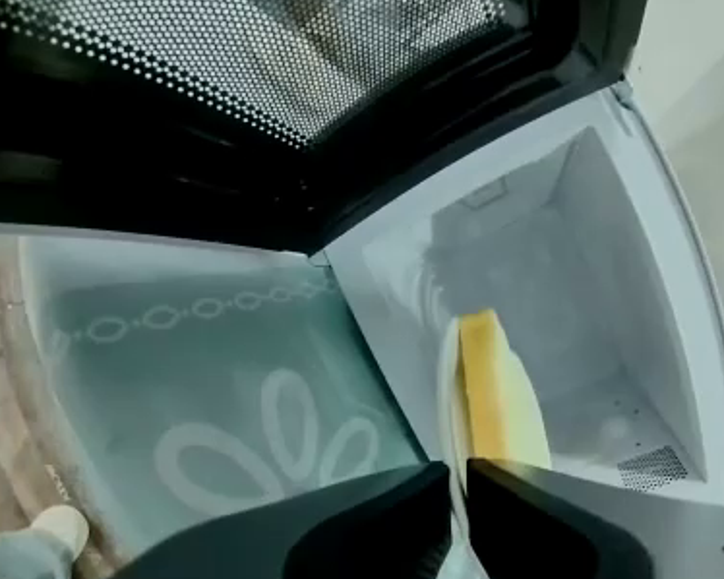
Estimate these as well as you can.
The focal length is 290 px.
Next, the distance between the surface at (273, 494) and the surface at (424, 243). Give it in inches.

9.9 inches.

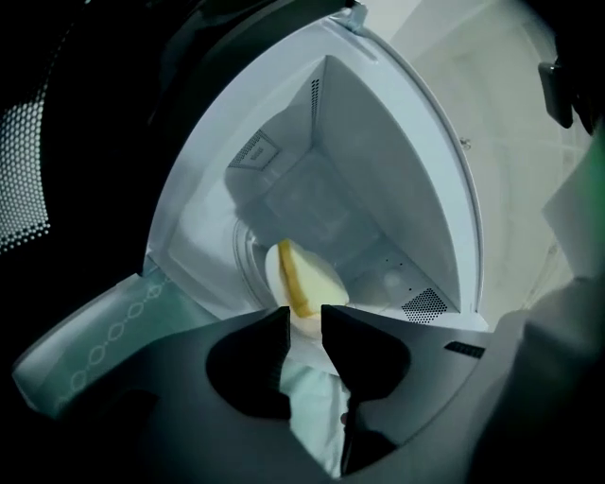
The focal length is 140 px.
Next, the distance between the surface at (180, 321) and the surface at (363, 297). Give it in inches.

11.5 inches.

